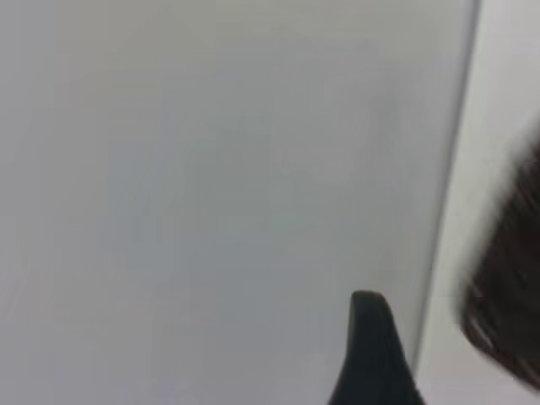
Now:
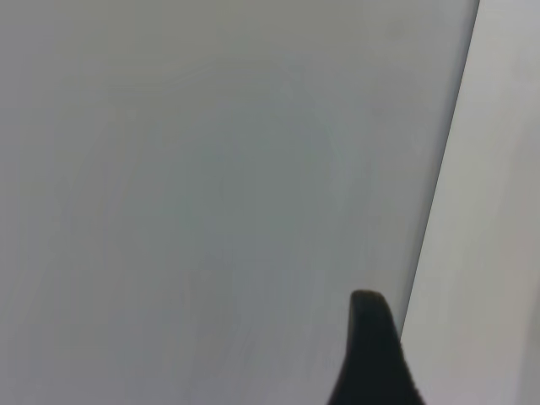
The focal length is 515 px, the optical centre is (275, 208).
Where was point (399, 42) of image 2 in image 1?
[402, 32]
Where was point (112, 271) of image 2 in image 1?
[114, 282]
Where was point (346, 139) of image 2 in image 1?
[351, 135]
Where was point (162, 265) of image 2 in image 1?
[166, 274]
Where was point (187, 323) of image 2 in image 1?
[194, 332]
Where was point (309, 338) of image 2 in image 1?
[321, 342]
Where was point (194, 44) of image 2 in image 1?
[189, 44]
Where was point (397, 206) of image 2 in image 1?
[407, 202]
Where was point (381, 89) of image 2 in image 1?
[386, 82]
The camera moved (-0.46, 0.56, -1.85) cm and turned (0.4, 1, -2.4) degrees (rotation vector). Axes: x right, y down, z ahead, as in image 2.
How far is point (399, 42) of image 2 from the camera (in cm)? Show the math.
Match in image 1: (402, 32)
Lens distortion: small
Corrected for the turn = (402, 32) rotated by (-0.4, -1, 2.4) degrees = (399, 42)
Shift in x = 399 − 399 = 0 px, too small to triangulate
Depth by eye ≈ 63.3 cm
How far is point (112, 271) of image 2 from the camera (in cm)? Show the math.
Match in image 1: (114, 282)
Lens distortion: small
Corrected for the turn = (114, 282) rotated by (-0.4, -1, 2.4) degrees = (101, 279)
Shift in x = 101 − 112 = -11 px
Pixels from centre = 101 − 275 = -174 px
Depth = (focal length × move right − pixels from centre × move ahead) ÷ shift = (515 × (-0.46) − (-174) × (-1.85)) ÷ (-11) = (-236.9 − 321.9) ÷ (-11) = -558.8 ÷ (-11) = 50.8 cm
